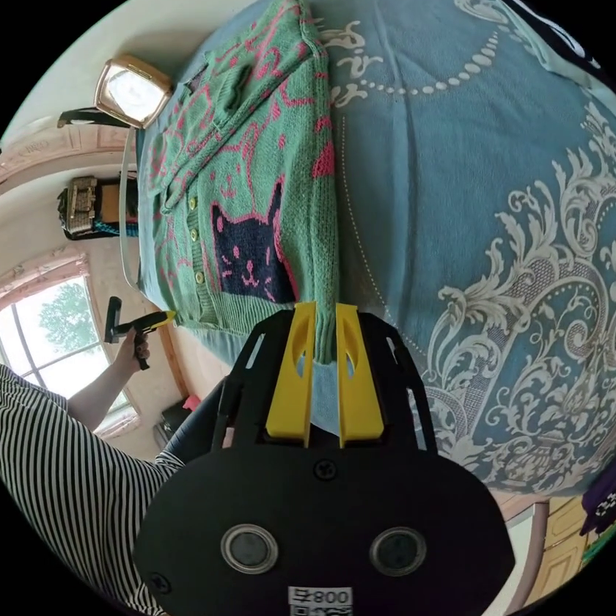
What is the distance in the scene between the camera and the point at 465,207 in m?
0.14

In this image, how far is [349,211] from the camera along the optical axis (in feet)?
0.69

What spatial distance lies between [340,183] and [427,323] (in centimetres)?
18.1

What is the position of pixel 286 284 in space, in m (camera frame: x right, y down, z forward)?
(-0.025, -0.027, 0.232)

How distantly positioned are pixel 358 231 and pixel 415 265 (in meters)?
0.07

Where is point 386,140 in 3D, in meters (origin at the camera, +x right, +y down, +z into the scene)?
(0.077, -0.175, 0.162)

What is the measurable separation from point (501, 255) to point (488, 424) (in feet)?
0.70

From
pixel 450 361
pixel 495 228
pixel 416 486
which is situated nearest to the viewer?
pixel 416 486

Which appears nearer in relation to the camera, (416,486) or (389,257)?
(416,486)

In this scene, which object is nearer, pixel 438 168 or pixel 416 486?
pixel 416 486

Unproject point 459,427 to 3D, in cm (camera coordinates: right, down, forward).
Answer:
(19.8, 15.9, 19.7)

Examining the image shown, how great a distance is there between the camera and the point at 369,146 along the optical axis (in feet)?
0.56

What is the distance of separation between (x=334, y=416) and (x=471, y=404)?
0.21 meters

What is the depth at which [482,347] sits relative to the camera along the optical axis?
167 mm

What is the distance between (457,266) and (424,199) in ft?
0.24

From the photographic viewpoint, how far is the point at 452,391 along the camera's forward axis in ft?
0.65

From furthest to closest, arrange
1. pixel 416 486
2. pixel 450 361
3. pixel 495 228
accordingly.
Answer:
pixel 450 361
pixel 495 228
pixel 416 486

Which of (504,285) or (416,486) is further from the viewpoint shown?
(504,285)

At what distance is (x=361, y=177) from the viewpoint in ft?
0.62

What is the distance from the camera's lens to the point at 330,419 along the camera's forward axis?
32.1cm

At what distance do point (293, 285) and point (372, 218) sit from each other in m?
0.11

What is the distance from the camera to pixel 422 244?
180 mm

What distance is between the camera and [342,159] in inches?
7.53
